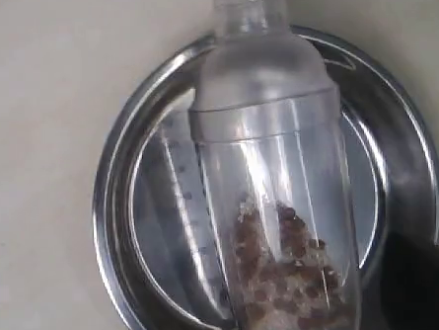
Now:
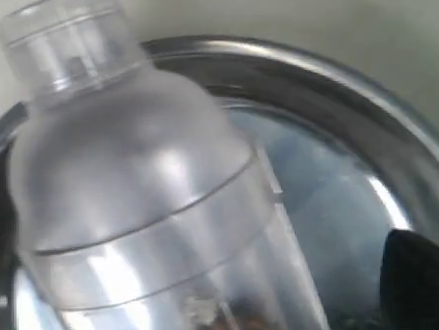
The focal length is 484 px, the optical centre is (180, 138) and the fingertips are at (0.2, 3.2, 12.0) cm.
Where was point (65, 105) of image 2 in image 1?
[242, 40]
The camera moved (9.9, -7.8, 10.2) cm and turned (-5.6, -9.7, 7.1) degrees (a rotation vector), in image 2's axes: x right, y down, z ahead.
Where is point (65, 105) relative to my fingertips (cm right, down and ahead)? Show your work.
Same point in image 1: (242, 40)
Lens distortion: small
With the camera's turn undone = (242, 40) rotated by (5.6, 9.7, -7.1) degrees = (314, -28)
Parallax in x = 314 − 65 = 249 px
Pixels from centre = 314 − 180 = 134 px
Depth = (focal length × move right − pixels from centre × move ahead) / parallax = (484 × 9.9 − 134 × 10.2) / 249 = (4791.6 − 1366.8) / 249 = 3424.8 / 249 = 13.8 cm
Right of the camera = (x − centre x) × depth / focal length = (65 − 180) × 13.8 / 484 = -3.3 cm
Down from the camera = (y − centre y) × depth / focal length = (105 − 138) × 13.8 / 484 = -0.9 cm
Offset = (right, down, depth) − fingertips = (-3.3, -0.9, 13.8) − (0.2, 3.2, 12.0) = (-3.5, -4.1, 1.8) cm
Between the fingers? no
